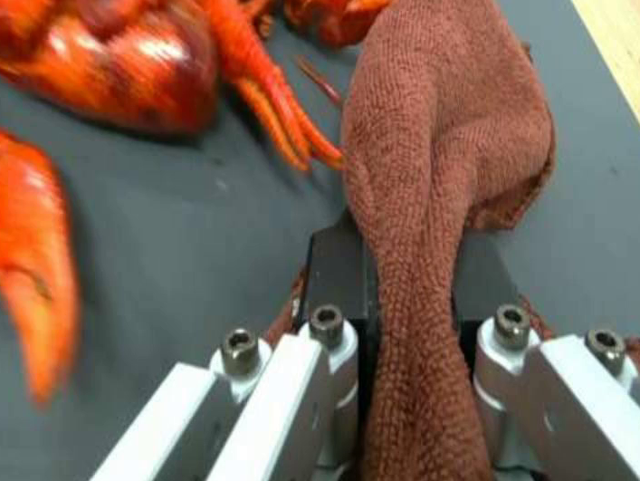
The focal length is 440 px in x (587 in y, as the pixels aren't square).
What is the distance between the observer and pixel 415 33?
0.128 meters

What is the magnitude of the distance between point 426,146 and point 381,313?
0.037m

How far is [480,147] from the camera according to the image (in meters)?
0.126

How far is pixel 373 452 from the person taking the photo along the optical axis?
0.302 feet

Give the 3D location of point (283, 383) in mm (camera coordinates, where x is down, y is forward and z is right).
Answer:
(18, 74, -6)

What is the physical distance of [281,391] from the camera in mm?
73

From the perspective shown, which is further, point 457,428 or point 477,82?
point 477,82

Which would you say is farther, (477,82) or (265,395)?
(477,82)

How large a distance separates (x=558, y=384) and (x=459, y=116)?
76 millimetres

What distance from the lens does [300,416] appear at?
0.072 meters

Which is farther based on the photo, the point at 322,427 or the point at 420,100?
the point at 420,100

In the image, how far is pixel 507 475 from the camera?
0.293 feet

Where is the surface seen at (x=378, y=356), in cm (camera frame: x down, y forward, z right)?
(1.9, 9.6, 1.3)

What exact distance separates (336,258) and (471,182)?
0.042 metres

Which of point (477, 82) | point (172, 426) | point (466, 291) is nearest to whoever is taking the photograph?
point (172, 426)

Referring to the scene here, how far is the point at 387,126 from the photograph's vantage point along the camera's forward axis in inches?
4.48

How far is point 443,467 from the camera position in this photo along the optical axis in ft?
0.276

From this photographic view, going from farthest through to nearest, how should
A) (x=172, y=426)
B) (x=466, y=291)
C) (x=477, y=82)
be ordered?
(x=477, y=82) → (x=466, y=291) → (x=172, y=426)

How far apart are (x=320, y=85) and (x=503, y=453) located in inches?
5.68

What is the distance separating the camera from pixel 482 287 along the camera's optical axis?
9.9 centimetres

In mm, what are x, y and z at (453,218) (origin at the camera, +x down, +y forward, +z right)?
(-4, 108, 34)

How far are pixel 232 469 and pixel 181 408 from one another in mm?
16

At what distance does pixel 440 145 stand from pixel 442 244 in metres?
0.029
